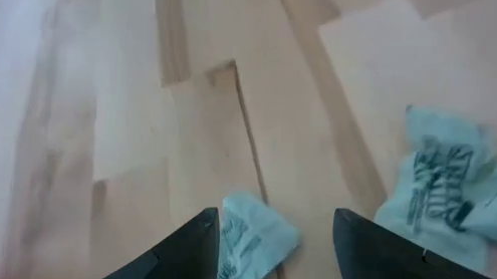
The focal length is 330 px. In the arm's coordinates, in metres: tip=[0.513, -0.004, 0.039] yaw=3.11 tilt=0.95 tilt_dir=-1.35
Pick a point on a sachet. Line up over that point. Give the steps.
Sachet: at (265, 238)
Where the gripper would land: (284, 231)
Error right in the picture ≈ -0.006 m
Error up in the picture ≈ -0.003 m
Picture right, in the arm's axes = (cos(yaw), sin(yaw)) = (cos(3.11), sin(3.11)) = (-1.000, 0.032)
Picture up, in the arm's axes = (-sin(yaw), cos(yaw)) = (-0.032, -1.000)
Move = error right × picture right + error up × picture up = -0.006 × (-1.000, 0.032) + (-0.003) × (-0.032, -1.000) = (0.006, 0.003) m
Goal = tip + move = (0.513, -0.004) + (0.006, 0.003) = (0.519, -0.001) m
Length of the move = √(0.006² + 0.003²) = 0.007 m
Already lined up (within 0.02 m)? 0.007 < 0.02, so yes
